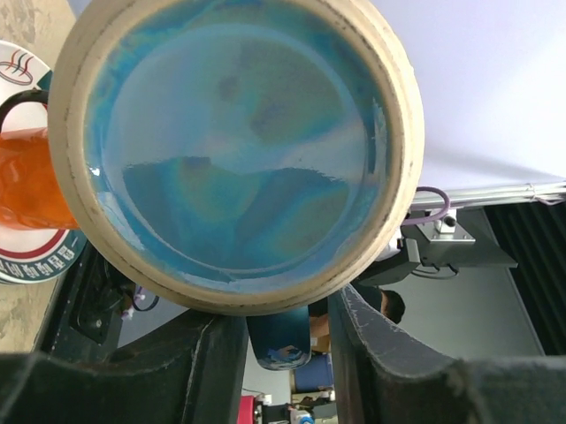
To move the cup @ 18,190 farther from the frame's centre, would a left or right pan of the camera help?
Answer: Right
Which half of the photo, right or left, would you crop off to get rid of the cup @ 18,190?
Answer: Left
